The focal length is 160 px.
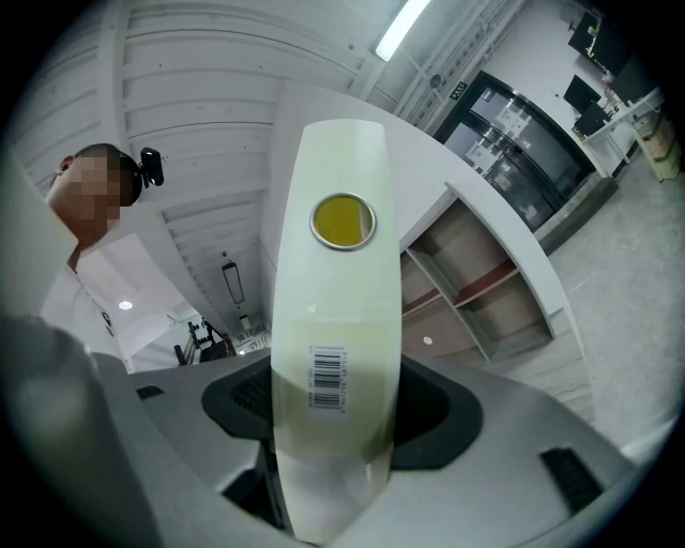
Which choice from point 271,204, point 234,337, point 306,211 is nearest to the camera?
point 306,211

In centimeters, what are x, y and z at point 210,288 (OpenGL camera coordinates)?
(-233.6, -31.8, -239.3)

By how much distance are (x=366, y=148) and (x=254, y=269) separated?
316.7 centimetres

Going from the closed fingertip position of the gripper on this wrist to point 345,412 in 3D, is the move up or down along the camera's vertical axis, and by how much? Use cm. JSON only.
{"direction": "down", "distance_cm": 2.6}

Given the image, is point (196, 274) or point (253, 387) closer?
point (253, 387)

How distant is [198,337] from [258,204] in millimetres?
6186

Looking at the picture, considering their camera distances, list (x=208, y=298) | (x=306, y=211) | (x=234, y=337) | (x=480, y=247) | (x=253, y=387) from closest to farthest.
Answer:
1. (x=253, y=387)
2. (x=306, y=211)
3. (x=480, y=247)
4. (x=208, y=298)
5. (x=234, y=337)

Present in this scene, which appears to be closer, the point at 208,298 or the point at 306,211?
the point at 306,211

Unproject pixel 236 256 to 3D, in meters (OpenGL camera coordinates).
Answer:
(-1.663, 0.224, -2.267)

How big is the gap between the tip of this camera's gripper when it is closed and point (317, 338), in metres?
0.03

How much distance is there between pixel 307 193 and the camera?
0.329 feet

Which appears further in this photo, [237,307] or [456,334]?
[237,307]

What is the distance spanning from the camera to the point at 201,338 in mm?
4698

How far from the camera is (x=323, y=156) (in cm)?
10.5

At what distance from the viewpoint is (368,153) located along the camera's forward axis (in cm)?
10.6

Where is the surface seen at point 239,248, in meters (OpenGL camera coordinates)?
(-1.557, 0.330, -2.198)

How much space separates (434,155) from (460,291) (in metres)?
0.53

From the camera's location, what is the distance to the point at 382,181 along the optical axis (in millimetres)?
101

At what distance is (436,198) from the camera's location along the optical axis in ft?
1.73

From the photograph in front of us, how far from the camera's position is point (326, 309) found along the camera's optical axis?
0.09m

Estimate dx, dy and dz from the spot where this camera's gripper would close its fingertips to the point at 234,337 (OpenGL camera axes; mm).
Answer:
(-3585, -2205, -4509)

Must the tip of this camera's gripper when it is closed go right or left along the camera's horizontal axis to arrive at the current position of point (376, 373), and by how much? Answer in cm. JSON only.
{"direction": "right", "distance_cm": 2.6}

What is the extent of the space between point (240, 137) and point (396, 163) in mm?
1442

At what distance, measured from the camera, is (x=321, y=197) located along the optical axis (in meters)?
0.10

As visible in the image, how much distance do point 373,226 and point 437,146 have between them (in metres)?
0.64

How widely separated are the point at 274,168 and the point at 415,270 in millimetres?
1530

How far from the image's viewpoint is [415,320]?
0.78 metres
